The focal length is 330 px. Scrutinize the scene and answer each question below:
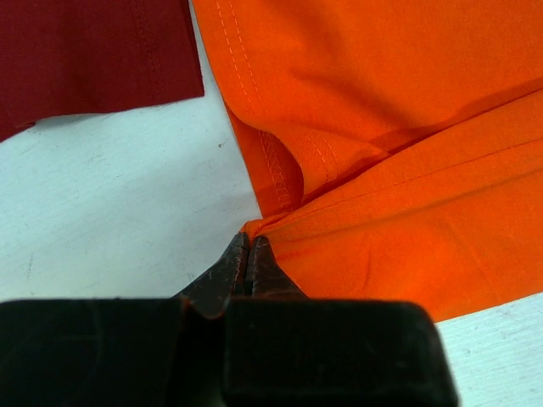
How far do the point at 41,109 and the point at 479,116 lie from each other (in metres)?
0.20

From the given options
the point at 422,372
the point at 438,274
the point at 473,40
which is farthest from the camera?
the point at 438,274

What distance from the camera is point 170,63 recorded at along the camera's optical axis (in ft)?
0.52

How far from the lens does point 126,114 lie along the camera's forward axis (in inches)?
6.56

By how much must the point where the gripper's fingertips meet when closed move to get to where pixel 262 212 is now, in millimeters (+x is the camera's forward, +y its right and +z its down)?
(24, 4, -14)

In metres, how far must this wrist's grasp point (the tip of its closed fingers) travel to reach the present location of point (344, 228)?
0.04

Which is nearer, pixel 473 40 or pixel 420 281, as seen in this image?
pixel 473 40

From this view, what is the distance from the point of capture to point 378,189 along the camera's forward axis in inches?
5.96

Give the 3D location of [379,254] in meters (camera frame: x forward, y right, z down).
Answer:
(0.168, 0.058, 0.024)

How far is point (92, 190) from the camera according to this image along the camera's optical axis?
17.8 cm

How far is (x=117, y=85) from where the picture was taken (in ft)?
0.53

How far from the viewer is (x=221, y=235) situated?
0.18 m

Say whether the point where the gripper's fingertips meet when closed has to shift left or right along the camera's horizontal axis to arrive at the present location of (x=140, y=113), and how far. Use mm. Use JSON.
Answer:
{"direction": "left", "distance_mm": 57}

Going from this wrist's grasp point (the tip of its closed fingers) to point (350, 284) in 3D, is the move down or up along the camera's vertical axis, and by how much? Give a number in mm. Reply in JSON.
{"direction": "down", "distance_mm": 23}

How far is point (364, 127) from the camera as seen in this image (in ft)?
0.53

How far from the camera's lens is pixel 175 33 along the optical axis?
6.06 inches

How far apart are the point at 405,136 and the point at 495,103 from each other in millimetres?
43

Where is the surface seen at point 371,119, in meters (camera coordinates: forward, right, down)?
(0.159, 0.051, -0.042)

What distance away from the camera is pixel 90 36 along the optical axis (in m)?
0.15

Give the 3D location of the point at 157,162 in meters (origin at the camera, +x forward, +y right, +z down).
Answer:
(0.172, -0.056, -0.023)

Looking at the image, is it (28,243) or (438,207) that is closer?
(438,207)

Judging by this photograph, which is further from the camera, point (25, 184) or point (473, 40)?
point (25, 184)

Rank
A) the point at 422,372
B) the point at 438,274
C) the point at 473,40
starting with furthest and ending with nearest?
1. the point at 438,274
2. the point at 473,40
3. the point at 422,372

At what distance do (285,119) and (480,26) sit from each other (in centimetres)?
9.5

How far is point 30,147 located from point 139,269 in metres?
0.09

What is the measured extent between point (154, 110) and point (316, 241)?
0.10 metres

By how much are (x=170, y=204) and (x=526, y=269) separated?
186 mm
